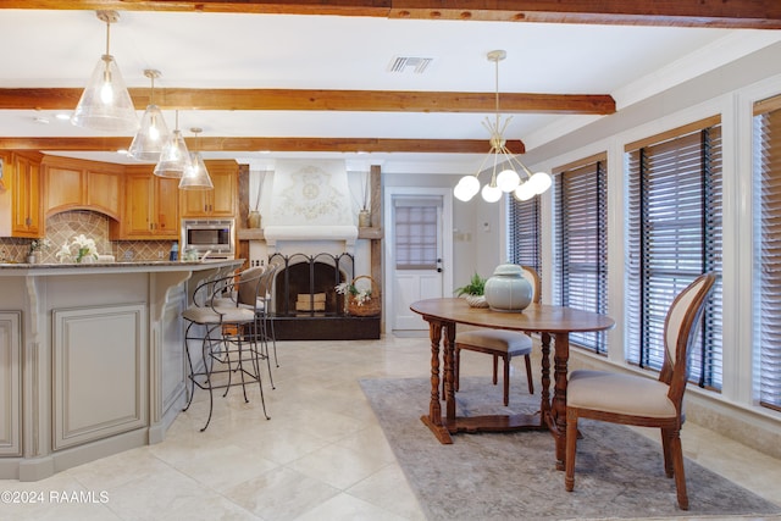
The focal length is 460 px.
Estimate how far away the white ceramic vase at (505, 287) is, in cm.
276.8
